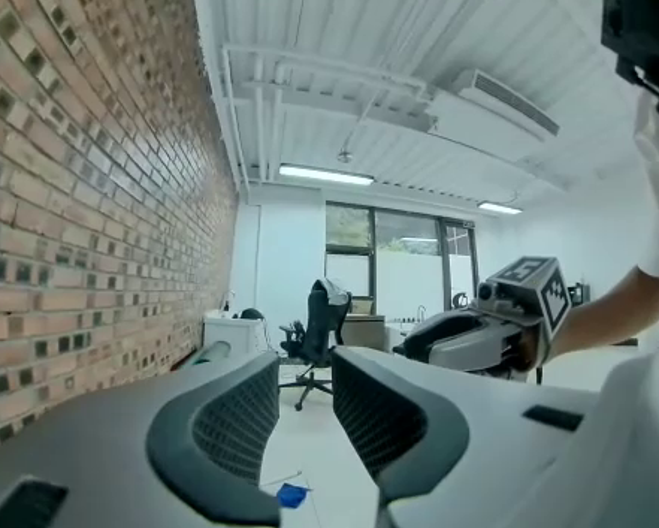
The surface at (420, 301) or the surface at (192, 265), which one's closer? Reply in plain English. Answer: The surface at (192, 265) is nearer.
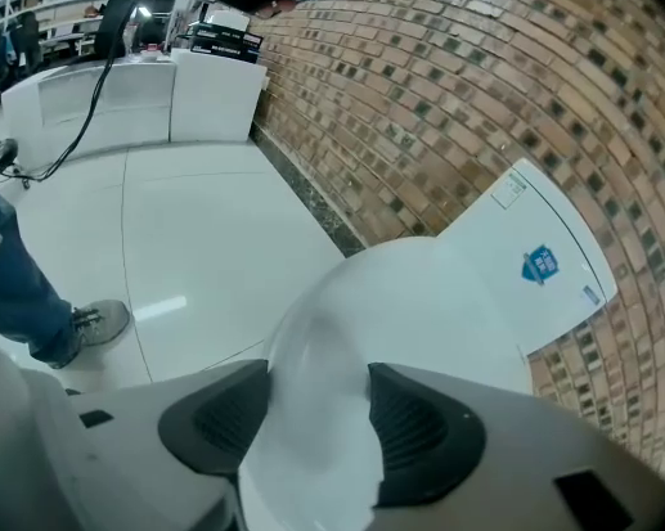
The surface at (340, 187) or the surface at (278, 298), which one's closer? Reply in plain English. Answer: The surface at (278, 298) is nearer.
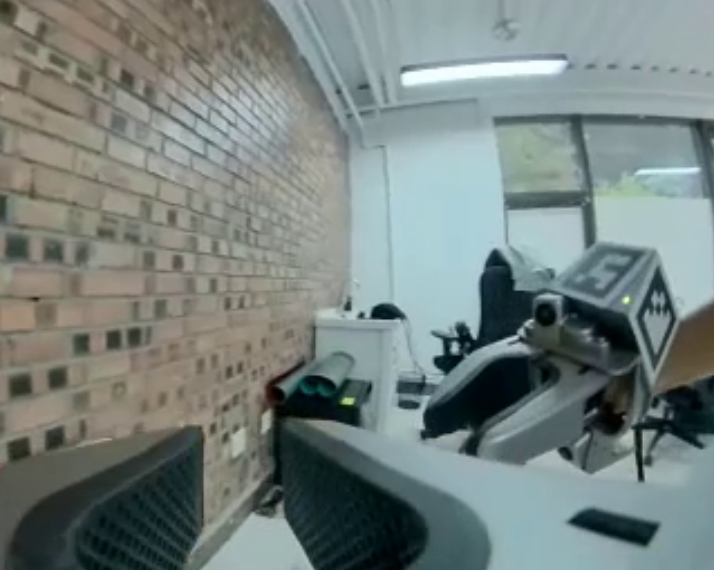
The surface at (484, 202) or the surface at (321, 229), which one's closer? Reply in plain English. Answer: The surface at (321, 229) is nearer.
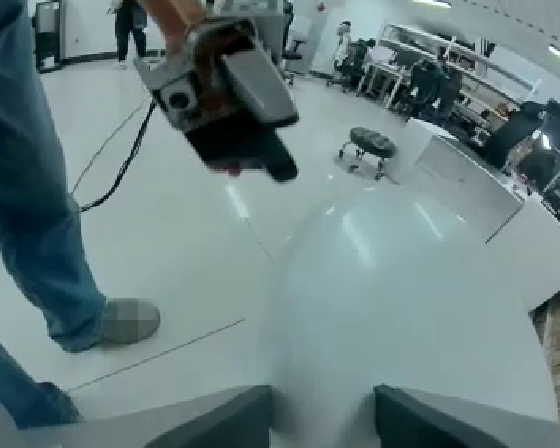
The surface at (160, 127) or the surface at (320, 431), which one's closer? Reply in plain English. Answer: The surface at (320, 431) is nearer.
